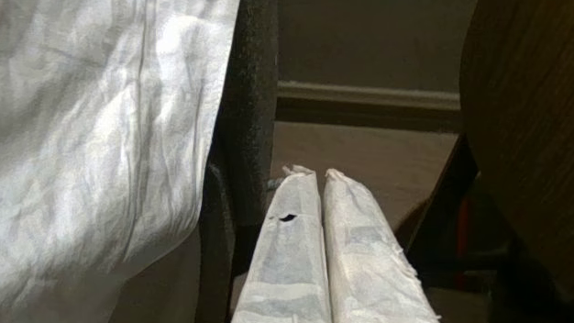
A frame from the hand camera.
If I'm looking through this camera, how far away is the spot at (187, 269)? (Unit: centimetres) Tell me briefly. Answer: 42.3 cm or so.
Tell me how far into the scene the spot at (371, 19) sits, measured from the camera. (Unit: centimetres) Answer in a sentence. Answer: It's about 77.6 cm away.
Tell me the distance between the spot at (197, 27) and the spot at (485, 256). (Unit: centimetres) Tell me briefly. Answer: Just about 62.1 cm.
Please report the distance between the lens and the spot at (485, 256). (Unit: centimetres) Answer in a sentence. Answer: The spot at (485, 256) sits about 77.1 cm away.
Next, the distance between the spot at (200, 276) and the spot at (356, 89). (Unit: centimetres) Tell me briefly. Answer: About 49.0 cm, straight-line.
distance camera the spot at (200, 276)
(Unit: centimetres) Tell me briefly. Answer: Close to 47.2 cm.
